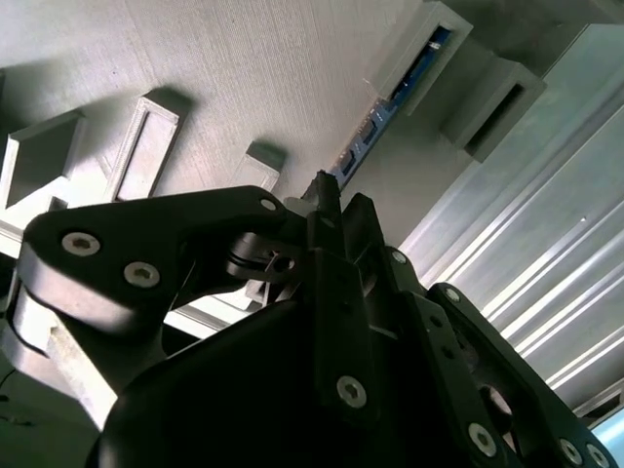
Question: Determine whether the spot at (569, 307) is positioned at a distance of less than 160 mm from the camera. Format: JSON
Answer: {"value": false}

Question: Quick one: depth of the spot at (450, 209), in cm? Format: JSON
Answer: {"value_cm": 19.4}

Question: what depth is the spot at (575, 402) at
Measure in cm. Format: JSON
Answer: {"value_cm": 26.5}

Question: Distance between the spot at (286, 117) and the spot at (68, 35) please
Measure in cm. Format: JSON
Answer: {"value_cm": 9.2}

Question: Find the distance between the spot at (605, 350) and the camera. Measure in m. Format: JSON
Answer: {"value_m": 0.241}

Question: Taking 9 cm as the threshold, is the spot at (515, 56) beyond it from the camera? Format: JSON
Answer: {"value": true}

